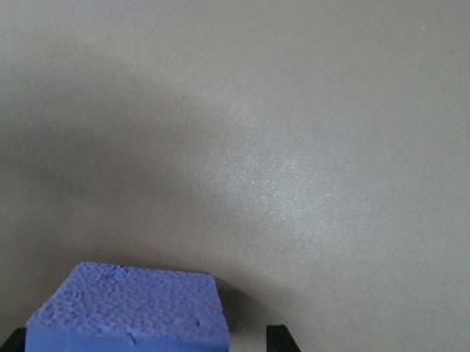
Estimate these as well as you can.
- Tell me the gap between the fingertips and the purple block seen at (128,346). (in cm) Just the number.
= 6.0
